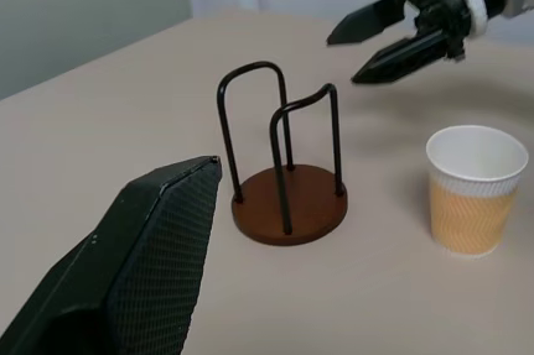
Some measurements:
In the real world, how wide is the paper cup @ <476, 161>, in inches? around 2.4in
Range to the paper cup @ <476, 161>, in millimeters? around 374mm
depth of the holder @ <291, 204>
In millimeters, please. around 410mm
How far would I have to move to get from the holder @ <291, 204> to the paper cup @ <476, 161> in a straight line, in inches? around 6.0in
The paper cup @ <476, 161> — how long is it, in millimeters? around 95mm
